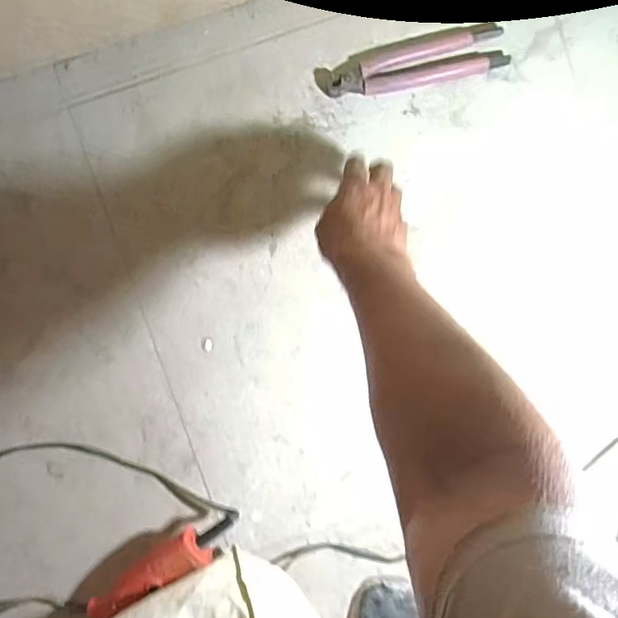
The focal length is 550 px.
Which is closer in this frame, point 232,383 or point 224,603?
point 224,603

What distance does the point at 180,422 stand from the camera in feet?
2.255

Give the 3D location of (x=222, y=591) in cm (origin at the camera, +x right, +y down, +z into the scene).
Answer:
(-9.4, 30.5, 59.0)

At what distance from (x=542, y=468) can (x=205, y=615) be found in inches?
18.33

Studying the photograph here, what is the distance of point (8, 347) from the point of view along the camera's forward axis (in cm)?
67.5

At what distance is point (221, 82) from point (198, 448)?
0.453m

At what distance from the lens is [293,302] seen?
26.56 inches

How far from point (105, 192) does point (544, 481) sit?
23.55 inches

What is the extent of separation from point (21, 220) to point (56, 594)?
47.0cm

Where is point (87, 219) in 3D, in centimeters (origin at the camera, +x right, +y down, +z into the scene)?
(-27.2, -11.0, 67.3)

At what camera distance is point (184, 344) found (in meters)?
0.679

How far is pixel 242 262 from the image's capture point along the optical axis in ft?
2.208

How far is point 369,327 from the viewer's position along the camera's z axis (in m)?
0.391

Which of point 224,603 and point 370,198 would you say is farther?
point 224,603

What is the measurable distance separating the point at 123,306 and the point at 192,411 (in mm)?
157

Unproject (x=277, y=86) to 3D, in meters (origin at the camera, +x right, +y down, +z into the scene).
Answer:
(-0.038, -0.271, 0.664)

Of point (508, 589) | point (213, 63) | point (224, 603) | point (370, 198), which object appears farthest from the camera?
point (213, 63)

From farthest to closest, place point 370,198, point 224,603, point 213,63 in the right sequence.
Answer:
point 213,63 → point 224,603 → point 370,198

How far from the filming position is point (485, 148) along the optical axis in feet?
2.320

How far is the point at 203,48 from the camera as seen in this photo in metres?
0.663

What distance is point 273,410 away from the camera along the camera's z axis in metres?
0.690

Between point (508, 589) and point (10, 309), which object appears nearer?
point (508, 589)

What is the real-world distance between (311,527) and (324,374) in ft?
0.645
